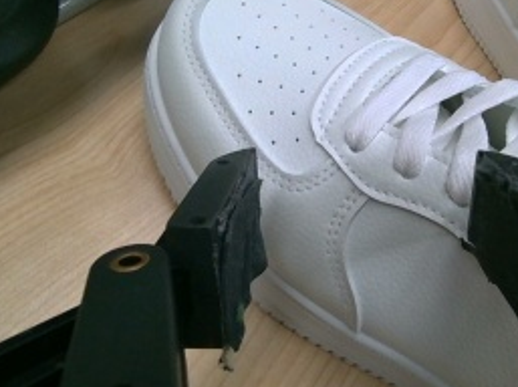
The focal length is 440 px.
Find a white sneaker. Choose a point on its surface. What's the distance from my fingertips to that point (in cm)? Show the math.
Where the fingertips would meet: at (361, 185), depth ≈ 11.2 cm
White sneaker: at (283, 77), depth ≈ 13.9 cm
Ahead = object depth - fingertip depth = 13.9 - 11.2 = 2.7 cm
Right of the fingertips ≈ -2.2 cm
Down from the fingertips ≈ -3.4 cm
Distance = sqrt(ahead^2 + right^2 + down^2) = sqrt(2.7^2 + (-2.2)^2 + (-3.4)^2) = 4.9 cm
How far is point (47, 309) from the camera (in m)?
0.144
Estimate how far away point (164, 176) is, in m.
0.165
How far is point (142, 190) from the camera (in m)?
0.171
